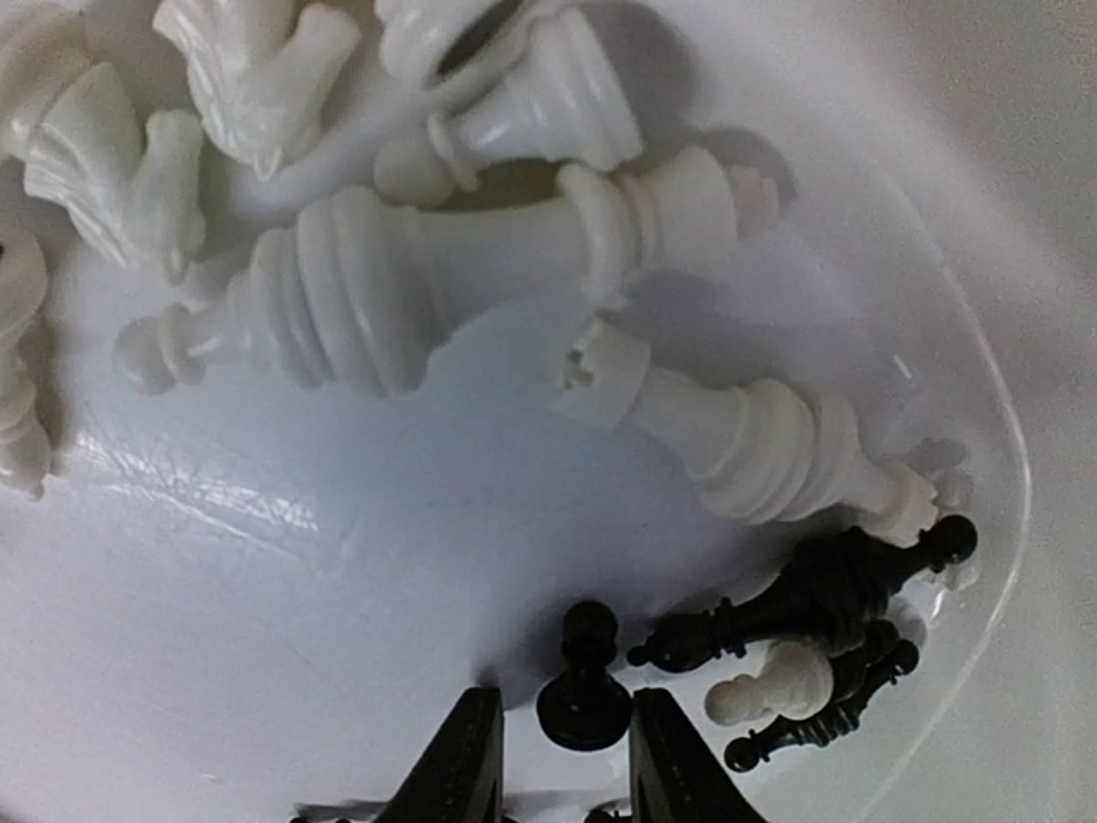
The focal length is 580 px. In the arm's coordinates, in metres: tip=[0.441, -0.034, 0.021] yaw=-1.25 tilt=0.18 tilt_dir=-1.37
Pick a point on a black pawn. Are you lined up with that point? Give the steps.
Black pawn: pixel (585, 710)
Going straight down, the gripper lands at: (567, 719)
Error right in the image: about 0.003 m
Error up in the image: about 0.011 m
Image right, in the arm's axes = (cos(yaw), sin(yaw)) = (cos(-1.25), sin(-1.25)) = (0.315, -0.949)
Image up, in the arm's axes = (-sin(yaw), cos(yaw)) = (0.949, 0.315)
Move = error right * image right + error up * image up = 0.003 * (0.315, -0.949) + 0.011 * (0.949, 0.315) = (0.011, 0.001) m
Goal = tip + move = (0.441, -0.034) + (0.011, 0.001) = (0.452, -0.033) m
Length of the move = sqrt(0.011^2 + 0.001^2) = 0.011 m
Lined up (within 0.02 m)? 0.011 < 0.02, so yes
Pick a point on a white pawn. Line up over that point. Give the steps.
White pawn: pixel (557, 107)
Going straight down, the gripper lands at: (567, 719)
Error right in the image: about -0.001 m
Error up in the image: about 0.092 m
Image right, in the arm's axes = (cos(yaw), sin(yaw)) = (cos(-1.25), sin(-1.25)) = (0.315, -0.949)
Image up, in the arm's axes = (-sin(yaw), cos(yaw)) = (0.949, 0.315)
Move = error right * image right + error up * image up = -0.001 * (0.315, -0.949) + 0.092 * (0.949, 0.315) = (0.087, 0.030) m
Goal = tip + move = (0.441, -0.034) + (0.087, 0.030) = (0.528, -0.004) m
Length of the move = sqrt(0.087^2 + 0.030^2) = 0.092 m
Lined up before the move (within 0.02 m)? 0.092 >= 0.02, so no
